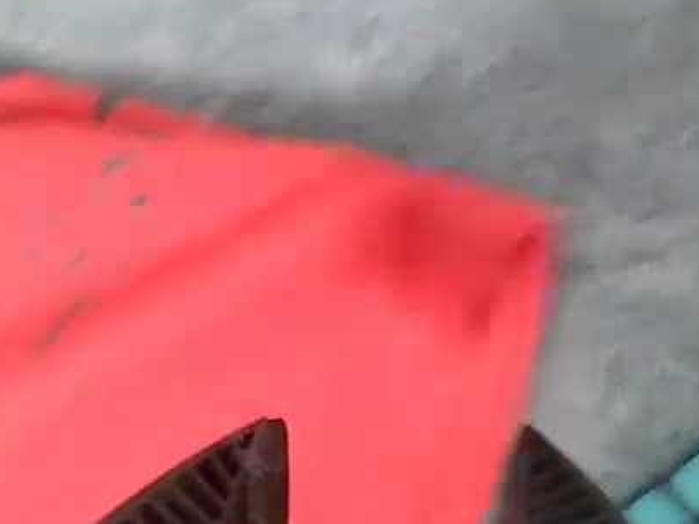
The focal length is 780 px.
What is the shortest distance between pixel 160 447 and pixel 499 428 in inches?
3.55

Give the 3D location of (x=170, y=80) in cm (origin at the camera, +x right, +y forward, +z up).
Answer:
(-4.1, 18.0, 4.1)

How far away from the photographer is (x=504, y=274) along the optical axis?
192 millimetres

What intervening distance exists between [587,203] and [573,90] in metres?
0.026

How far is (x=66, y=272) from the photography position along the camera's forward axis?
0.631 feet

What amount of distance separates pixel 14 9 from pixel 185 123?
0.044 meters

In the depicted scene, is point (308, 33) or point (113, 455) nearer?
point (308, 33)

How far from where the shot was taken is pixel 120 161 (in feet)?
0.601

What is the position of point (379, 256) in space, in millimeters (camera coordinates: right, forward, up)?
(7, 189, 1)

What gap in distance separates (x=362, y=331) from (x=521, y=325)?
3.9 cm

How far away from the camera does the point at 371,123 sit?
0.183 m

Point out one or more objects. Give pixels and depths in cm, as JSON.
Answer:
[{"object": "red shirt", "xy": [116, 317], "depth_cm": 19.3}]

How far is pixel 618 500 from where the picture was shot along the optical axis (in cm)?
21.4

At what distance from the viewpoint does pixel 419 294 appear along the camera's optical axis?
0.193 m

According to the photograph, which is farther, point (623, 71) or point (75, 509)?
point (75, 509)

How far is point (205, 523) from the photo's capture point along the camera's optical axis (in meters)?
0.102

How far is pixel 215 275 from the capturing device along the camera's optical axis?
19.0 centimetres
